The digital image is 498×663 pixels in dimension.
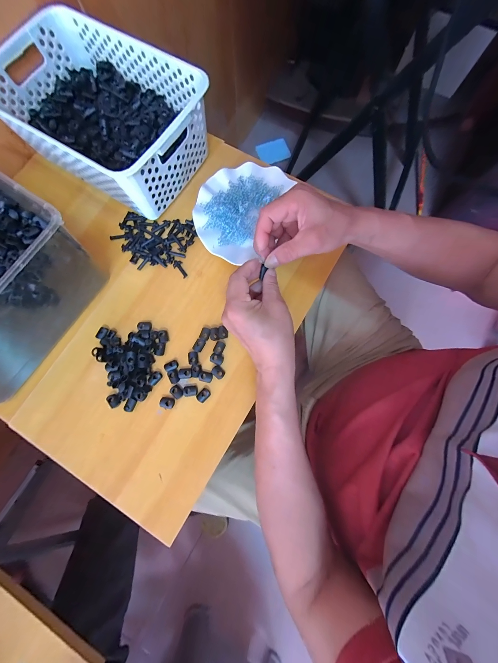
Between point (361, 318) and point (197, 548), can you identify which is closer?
point (361, 318)

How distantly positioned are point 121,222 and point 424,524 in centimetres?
55.7

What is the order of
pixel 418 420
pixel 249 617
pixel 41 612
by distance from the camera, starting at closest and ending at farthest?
pixel 418 420 → pixel 41 612 → pixel 249 617

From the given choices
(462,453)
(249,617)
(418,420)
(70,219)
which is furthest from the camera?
(249,617)

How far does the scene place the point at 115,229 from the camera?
1.360 feet

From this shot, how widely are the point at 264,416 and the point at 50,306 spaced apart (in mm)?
349

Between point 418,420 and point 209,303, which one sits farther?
point 209,303

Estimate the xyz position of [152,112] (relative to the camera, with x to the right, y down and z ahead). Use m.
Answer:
(-0.158, -0.361, 0.389)

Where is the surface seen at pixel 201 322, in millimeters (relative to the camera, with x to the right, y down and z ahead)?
(-76, -14, 381)

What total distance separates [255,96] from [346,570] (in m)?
1.485

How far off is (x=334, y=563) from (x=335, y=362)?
0.884 ft

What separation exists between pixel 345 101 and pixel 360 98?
0.786 ft

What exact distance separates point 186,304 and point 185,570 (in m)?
1.162

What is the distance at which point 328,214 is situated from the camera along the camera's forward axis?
25.9 cm

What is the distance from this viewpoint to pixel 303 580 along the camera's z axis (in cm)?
22.3

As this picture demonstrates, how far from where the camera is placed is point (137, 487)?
0.331 meters

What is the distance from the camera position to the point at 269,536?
0.244 m

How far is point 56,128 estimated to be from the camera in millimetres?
392

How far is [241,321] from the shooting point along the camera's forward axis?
0.860 ft

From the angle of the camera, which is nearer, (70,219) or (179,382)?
(179,382)

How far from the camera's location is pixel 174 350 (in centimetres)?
37.2

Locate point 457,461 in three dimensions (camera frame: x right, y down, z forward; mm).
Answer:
(176, 110, 199)

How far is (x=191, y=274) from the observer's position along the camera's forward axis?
0.398m
